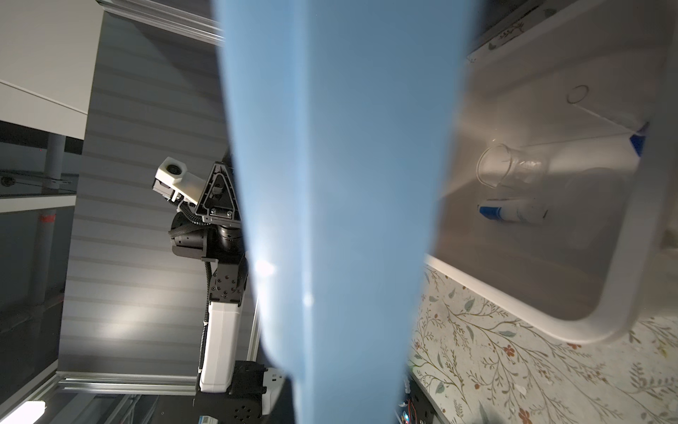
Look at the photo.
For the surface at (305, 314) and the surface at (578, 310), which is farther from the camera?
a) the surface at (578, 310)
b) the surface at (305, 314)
a)
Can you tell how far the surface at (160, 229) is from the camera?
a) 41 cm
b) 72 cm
b)
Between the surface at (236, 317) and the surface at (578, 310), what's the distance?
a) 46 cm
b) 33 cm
a)
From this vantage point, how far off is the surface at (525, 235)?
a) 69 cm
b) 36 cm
b)
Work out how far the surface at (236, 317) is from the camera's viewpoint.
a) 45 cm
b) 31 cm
a)
